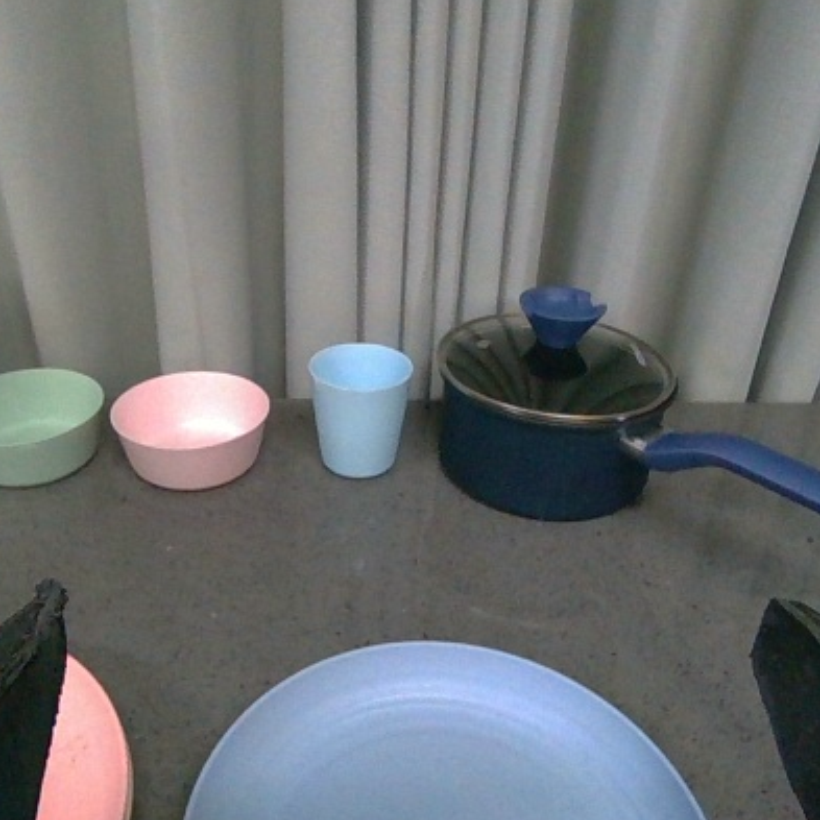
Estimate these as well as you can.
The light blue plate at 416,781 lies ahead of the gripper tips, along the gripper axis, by 18 cm.
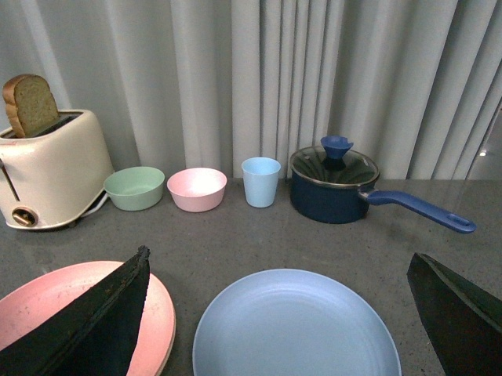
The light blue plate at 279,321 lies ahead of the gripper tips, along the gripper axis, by 18 cm.
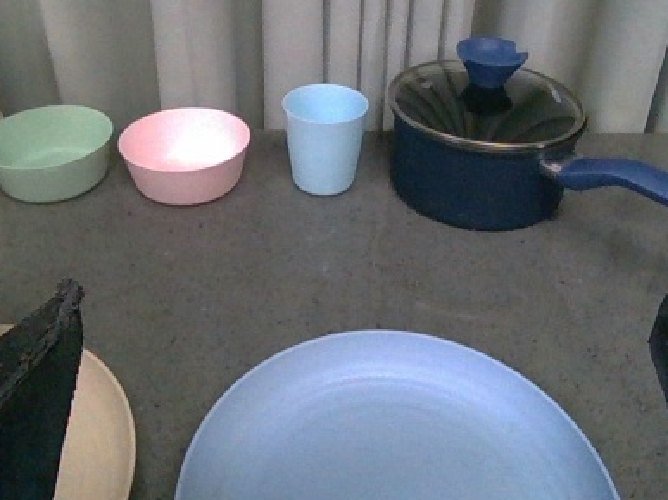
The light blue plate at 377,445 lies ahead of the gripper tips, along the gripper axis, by 18 cm.
